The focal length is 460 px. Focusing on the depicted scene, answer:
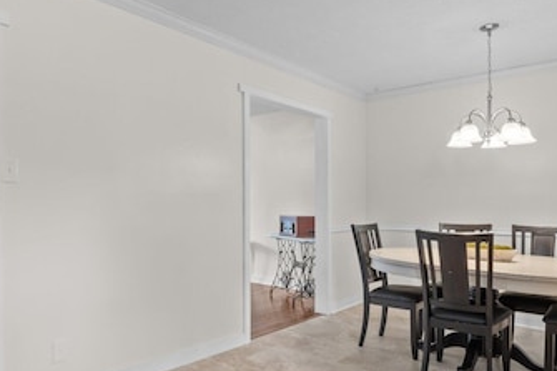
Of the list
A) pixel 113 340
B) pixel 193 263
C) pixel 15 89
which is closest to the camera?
pixel 15 89

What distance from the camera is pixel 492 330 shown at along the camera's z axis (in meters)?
2.77

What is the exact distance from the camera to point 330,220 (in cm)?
476

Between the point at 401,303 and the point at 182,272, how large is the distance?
158 centimetres

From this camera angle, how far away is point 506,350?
3.11 m

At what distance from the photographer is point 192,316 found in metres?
3.23

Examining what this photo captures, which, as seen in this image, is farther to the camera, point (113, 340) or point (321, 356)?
point (321, 356)

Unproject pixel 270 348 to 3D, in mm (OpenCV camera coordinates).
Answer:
(-81, 1257, 3545)

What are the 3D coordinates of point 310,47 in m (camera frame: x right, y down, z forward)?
(0.23, -1.11, 3.83)

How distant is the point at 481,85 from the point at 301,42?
2090 mm

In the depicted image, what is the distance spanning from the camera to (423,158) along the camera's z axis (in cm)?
509

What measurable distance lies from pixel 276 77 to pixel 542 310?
265 cm

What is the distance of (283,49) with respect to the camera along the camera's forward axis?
384 cm

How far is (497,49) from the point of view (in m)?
3.99

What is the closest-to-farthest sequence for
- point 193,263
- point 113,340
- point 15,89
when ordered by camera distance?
1. point 15,89
2. point 113,340
3. point 193,263

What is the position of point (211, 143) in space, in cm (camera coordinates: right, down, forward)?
(-51, -31, 344)

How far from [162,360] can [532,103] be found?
3.93m

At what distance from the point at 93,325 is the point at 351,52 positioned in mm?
2902

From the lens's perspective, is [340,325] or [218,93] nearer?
[218,93]

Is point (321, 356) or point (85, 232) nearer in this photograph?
point (85, 232)

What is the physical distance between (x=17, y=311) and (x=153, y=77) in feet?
5.38

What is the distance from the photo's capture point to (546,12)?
3.27m

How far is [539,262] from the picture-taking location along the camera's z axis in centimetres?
323
